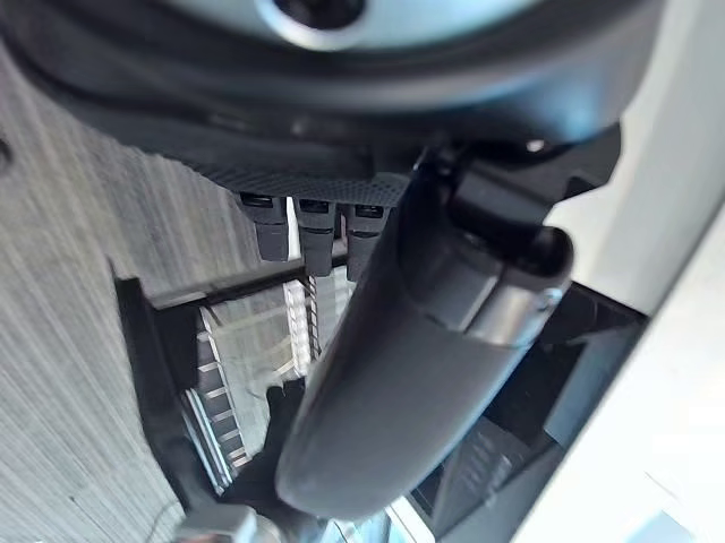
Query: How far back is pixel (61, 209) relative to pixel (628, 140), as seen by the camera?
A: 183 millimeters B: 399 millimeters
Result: B
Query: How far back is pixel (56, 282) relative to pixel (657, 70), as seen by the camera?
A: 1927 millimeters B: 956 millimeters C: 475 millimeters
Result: C
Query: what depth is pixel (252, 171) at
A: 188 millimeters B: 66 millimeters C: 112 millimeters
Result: B
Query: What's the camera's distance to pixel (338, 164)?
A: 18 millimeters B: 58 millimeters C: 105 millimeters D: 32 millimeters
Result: B
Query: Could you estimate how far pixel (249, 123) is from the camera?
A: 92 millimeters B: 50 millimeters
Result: B
